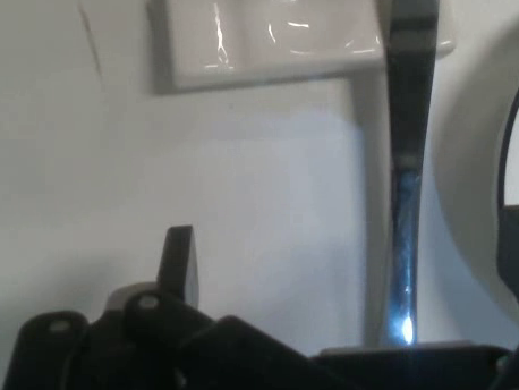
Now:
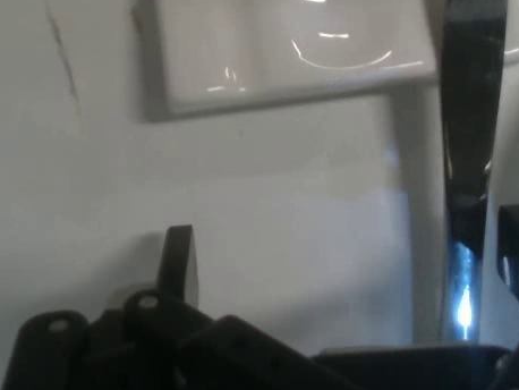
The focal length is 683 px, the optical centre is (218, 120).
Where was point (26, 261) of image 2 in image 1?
[57, 202]
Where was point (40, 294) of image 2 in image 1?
[67, 229]
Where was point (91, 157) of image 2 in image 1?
[111, 121]
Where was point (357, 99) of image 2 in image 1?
[324, 81]
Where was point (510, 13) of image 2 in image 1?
[443, 14]
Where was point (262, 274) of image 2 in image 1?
[245, 219]
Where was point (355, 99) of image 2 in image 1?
[322, 81]
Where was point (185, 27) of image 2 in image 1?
[188, 18]
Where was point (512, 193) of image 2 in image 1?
[447, 159]
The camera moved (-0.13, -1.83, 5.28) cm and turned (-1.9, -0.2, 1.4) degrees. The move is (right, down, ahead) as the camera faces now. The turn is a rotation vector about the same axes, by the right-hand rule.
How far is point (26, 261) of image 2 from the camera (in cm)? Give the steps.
In image 1: (57, 202)
Lens distortion: small
With the camera's turn undone = (57, 202) rotated by (1.9, 0.2, -1.4) degrees = (62, 183)
Shift in y = 183 − 261 = -78 px
Pixels from centre = 183 − 120 = 63 px
Depth = (focal length × move down − pixels from centre × move ahead) ÷ shift = (683 × (-1.83) − 63 × 5.28) ÷ (-78) = (-1249.89 − 332.64) ÷ (-78) = -1582.53 ÷ (-78) = 20.3 cm
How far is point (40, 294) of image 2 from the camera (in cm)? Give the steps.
In image 1: (67, 229)
Lens distortion: small
With the camera's turn undone = (67, 229) rotated by (1.9, 0.2, -1.4) degrees = (73, 209)
Shift in y = 209 − 294 = -85 px
Pixels from centre = 209 − 120 = 89 px
Depth = (focal length × move down − pixels from centre × move ahead) ÷ shift = (683 × (-1.83) − 89 × 5.28) ÷ (-85) = (-1249.89 − 469.92) ÷ (-85) = -1719.81 ÷ (-85) = 20.2 cm
